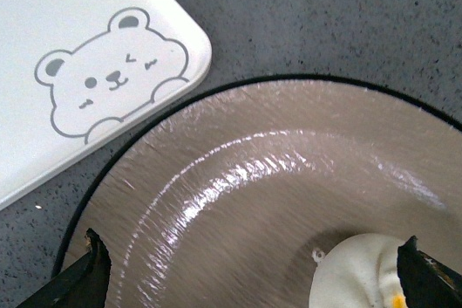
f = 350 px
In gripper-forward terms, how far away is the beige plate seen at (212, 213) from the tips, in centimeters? The gripper's remaining advance to be level with the beige plate seen at (212, 213) is 7.6 centimeters.
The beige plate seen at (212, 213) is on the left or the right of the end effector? To line up with the beige plate seen at (212, 213), the gripper must shift left.
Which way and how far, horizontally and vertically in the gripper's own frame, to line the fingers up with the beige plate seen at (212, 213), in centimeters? The alignment correction needed for the beige plate seen at (212, 213) in the end effector's frame is 1.2 centimeters left and 3.7 centimeters down.
